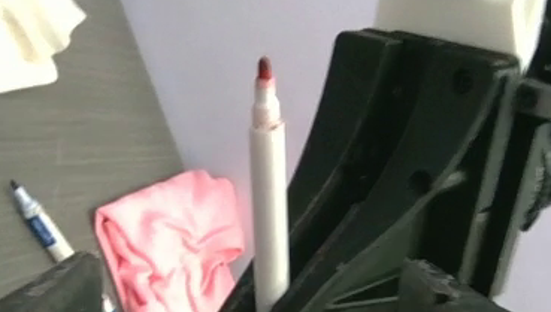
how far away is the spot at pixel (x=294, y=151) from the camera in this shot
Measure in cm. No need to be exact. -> Roughly 80 centimetres.
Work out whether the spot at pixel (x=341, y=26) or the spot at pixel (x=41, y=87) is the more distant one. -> The spot at pixel (x=341, y=26).
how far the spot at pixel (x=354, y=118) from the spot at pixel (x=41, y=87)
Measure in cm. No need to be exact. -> Roughly 45 centimetres.
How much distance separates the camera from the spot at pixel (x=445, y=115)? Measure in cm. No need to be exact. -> Roughly 19 centimetres.
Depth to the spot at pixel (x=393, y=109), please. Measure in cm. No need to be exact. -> Roughly 22 centimetres.
